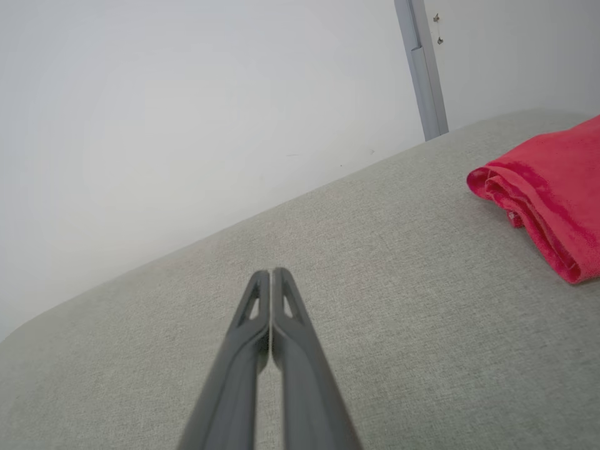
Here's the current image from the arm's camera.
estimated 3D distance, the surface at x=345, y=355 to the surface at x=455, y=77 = 56.9 cm
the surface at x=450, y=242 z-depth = 25.1 cm
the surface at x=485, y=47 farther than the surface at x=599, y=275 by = 37.3 cm
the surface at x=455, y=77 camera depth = 58.5 cm
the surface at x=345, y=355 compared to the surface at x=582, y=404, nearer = The surface at x=582, y=404
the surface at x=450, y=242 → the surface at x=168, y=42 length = 48.2 cm
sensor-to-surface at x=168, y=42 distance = 45.7 cm
